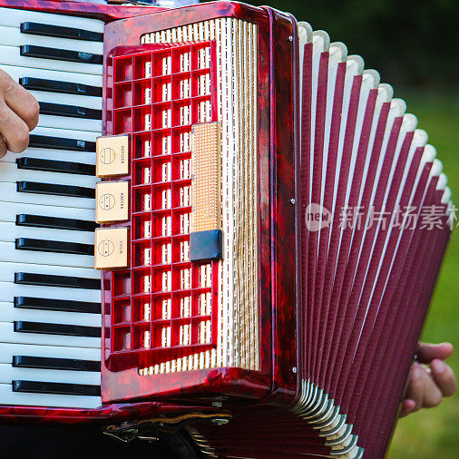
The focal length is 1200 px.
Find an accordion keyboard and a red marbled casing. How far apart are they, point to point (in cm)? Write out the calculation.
Accordion keyboard: pixel (35, 223), depth ≈ 110.0 cm
Red marbled casing: pixel (272, 232), depth ≈ 107.9 cm
Offset across the image ≈ 21.6 cm
Depth offset = 110.0 − 107.9 = 2.1 cm
Straight-line distance = √(offset across the image² + depth offset²) = √(21.6² + 2.1²) = 21.7 cm
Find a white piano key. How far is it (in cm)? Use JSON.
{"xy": [22, 396], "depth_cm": 108.0}
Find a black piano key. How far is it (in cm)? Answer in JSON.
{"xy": [55, 388], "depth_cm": 108.2}
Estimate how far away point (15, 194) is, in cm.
110.2
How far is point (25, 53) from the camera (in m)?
1.115
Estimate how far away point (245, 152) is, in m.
1.081
